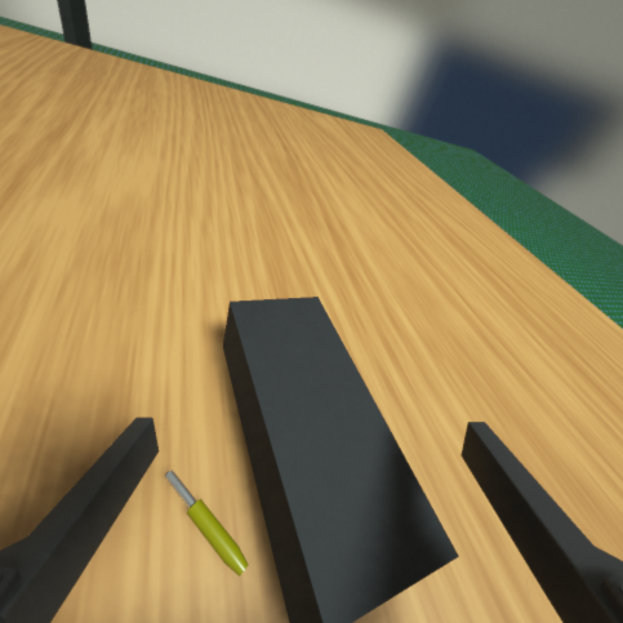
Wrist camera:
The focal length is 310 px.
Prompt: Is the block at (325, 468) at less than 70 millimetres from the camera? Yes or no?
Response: No

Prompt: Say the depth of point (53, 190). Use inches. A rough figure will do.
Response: Somewhere near 10 inches.

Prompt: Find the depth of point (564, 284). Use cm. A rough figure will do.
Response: I'd say 42 centimetres.

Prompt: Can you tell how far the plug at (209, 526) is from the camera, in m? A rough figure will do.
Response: Looks like 0.12 metres.

